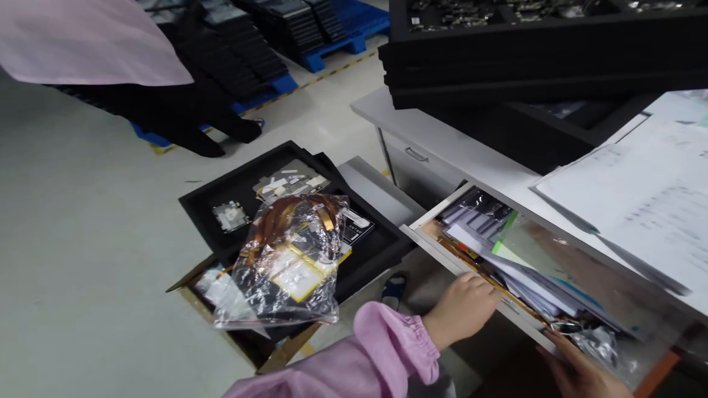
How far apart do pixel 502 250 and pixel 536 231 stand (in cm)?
8.3

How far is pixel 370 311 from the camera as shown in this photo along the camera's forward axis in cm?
30.0

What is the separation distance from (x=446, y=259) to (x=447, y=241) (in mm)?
96

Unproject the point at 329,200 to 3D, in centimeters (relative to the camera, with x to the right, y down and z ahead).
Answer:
(-4.4, 0.3, 39.8)

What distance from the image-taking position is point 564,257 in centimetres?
28.9

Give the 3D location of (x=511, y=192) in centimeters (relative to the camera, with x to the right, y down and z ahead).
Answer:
(27.1, -1.3, 28.6)

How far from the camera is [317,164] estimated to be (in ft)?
1.59

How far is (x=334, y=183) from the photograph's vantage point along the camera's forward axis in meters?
0.45

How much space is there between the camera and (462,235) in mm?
399

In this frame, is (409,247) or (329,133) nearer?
(409,247)

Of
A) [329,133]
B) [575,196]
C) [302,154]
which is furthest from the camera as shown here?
[329,133]

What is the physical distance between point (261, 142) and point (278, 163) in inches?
51.79

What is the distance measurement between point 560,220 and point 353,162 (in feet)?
1.71

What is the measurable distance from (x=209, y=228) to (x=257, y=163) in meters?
0.21

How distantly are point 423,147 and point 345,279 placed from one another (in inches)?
14.25

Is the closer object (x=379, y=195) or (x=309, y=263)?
(x=309, y=263)

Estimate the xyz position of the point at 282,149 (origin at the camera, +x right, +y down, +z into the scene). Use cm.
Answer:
(-16.7, -15.7, 51.7)

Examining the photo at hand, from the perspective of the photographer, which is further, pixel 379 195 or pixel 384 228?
pixel 379 195

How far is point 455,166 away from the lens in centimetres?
34.1

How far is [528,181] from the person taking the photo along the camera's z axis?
0.28 metres

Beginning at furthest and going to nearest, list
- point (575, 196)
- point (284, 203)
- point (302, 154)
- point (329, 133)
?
1. point (329, 133)
2. point (302, 154)
3. point (284, 203)
4. point (575, 196)

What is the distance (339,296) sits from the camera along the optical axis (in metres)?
0.37

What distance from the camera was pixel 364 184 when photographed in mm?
548
